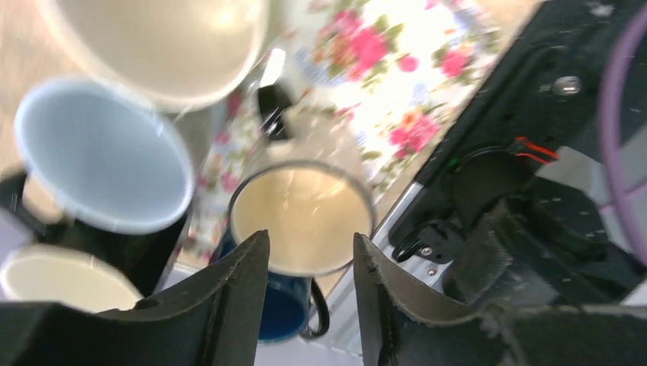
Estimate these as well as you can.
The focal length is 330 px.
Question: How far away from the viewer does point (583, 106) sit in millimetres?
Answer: 236 millimetres

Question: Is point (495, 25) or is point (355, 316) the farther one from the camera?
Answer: point (355, 316)

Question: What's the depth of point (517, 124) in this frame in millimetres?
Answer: 245 millimetres

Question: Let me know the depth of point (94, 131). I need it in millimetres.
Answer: 170 millimetres

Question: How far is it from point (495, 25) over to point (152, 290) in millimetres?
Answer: 282 millimetres

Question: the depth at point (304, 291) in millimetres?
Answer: 238 millimetres

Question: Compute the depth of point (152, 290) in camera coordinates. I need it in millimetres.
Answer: 211 millimetres

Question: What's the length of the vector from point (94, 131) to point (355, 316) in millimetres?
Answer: 320 millimetres

